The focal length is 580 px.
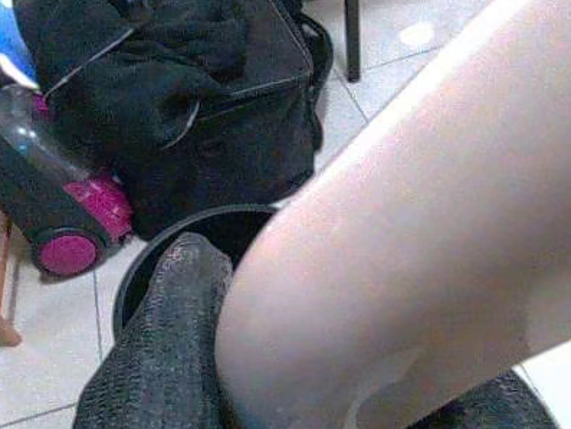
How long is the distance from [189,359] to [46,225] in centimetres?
90.6

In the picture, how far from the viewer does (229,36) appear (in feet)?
2.931

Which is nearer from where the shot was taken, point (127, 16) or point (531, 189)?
point (531, 189)

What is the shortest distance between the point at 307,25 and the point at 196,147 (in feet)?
1.395

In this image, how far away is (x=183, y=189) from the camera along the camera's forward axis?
923 millimetres

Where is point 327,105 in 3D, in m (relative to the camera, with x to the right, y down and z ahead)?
(0.081, -0.215, 1.169)

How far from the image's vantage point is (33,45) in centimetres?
85.1

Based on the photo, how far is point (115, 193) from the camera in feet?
3.035

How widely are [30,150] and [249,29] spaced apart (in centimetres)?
40.2

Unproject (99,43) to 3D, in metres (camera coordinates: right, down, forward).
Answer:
(-0.268, -0.246, 0.822)

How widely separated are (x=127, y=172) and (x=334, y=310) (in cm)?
87.7

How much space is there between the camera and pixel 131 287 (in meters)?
0.644

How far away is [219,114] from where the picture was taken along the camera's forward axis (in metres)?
0.850

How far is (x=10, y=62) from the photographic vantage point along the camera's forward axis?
33.88 inches

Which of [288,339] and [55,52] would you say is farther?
[55,52]

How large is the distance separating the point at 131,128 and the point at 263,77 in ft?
0.710

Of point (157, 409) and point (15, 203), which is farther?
point (15, 203)

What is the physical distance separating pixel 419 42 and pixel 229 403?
4.193 ft

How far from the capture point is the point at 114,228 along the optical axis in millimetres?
945

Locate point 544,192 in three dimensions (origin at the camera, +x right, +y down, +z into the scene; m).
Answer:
(0.028, -0.002, 0.067)

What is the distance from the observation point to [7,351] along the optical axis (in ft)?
2.938
